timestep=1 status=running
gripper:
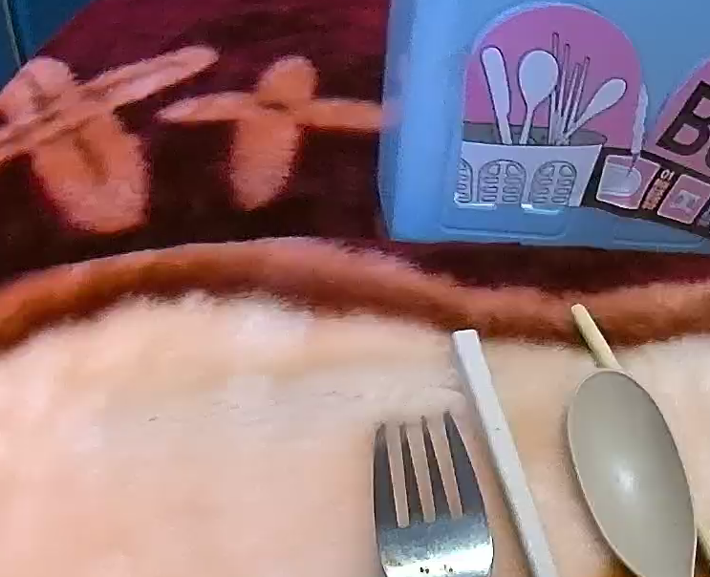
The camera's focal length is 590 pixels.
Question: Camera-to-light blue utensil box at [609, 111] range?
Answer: 15.6 cm

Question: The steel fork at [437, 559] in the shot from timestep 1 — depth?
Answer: 11.0 cm

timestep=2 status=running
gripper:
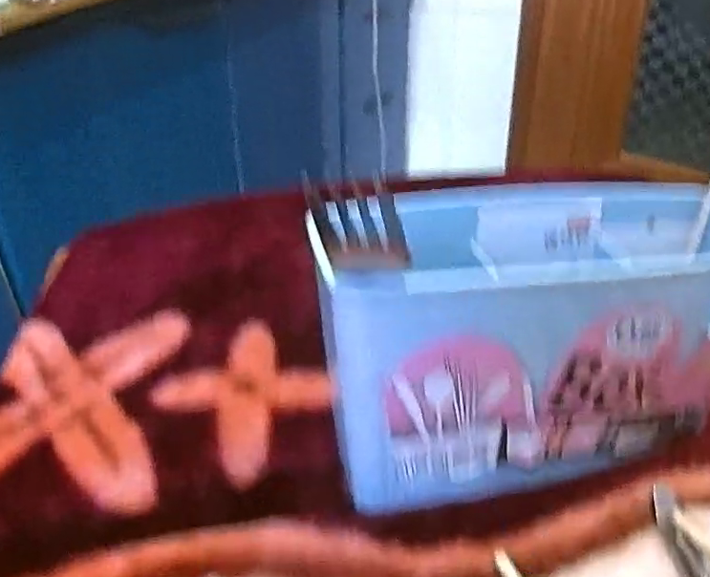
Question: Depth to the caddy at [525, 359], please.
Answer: 19.8 cm

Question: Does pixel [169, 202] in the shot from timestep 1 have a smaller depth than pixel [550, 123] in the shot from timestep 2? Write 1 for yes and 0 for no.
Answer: 1

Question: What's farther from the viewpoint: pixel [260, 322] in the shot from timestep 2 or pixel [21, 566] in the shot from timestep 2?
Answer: pixel [260, 322] in the shot from timestep 2

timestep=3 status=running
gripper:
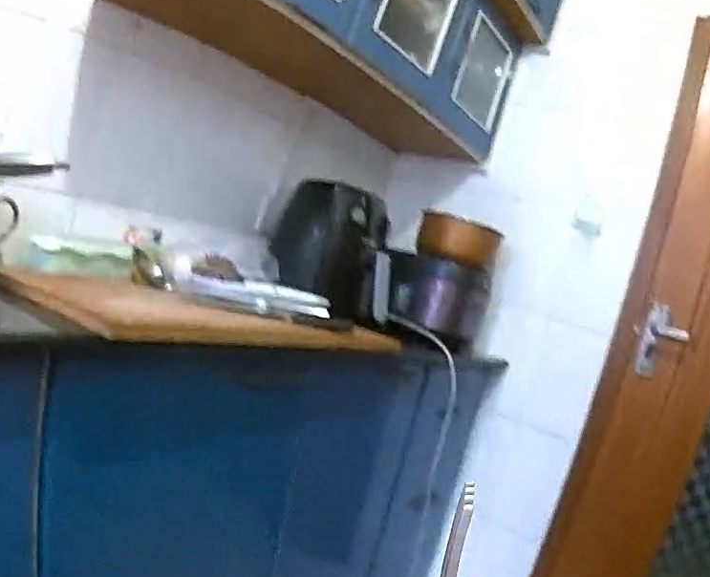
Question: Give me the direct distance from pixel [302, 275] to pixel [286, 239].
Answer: 10.0 cm

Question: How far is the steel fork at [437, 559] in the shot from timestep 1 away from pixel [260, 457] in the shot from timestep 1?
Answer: 4.9 cm

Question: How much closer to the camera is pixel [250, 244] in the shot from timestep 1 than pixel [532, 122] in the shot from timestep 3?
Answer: 143.6 cm

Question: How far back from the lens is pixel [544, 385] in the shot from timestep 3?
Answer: 149.7 cm

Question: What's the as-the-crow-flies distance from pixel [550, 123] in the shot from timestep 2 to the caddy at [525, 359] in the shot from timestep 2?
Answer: 135.5 cm

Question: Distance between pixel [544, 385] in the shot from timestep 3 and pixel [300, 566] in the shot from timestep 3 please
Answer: 82.3 cm

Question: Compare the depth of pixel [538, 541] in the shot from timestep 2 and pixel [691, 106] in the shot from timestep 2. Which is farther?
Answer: pixel [691, 106] in the shot from timestep 2

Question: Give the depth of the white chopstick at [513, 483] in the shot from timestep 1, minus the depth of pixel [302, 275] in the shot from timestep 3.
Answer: -108.9 cm

